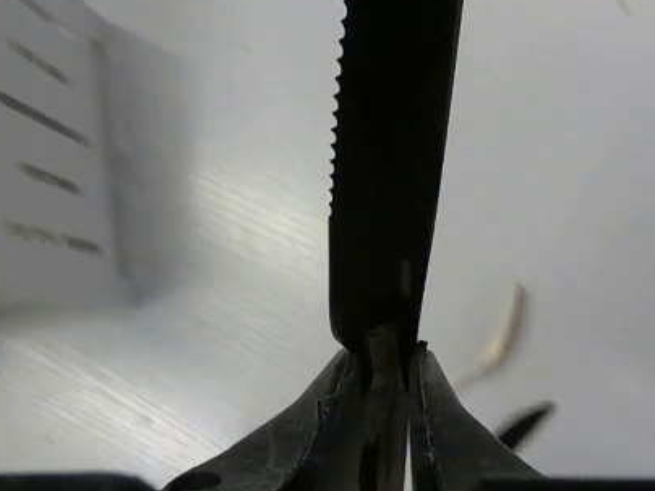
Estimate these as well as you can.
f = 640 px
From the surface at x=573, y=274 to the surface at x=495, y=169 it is 7.7cm.
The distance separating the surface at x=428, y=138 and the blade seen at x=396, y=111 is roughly 0.7cm.
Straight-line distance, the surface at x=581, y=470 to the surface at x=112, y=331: 29.1cm.
